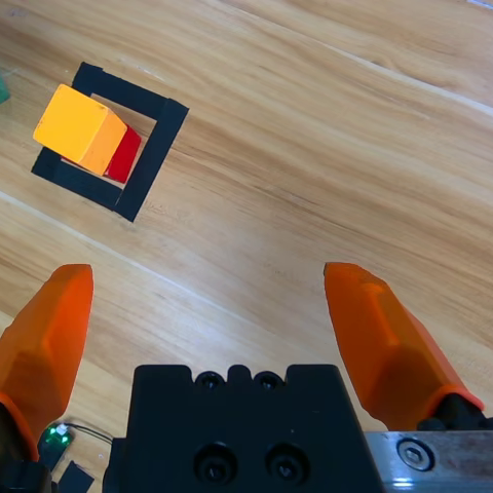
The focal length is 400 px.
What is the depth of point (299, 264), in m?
0.308
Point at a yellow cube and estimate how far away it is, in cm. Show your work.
Location: (81, 127)
Opposite edges: (45, 110), (116, 149)
Span in pixels = √((116 − 45)² + (149 − 110)²) = 81 px
True span ≈ 5.1 cm
Distance from the camera = focal length × true span / span in pixels = 400 × 5.1 / 81 = 25.2 cm
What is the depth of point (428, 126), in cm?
29.5
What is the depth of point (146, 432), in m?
0.071
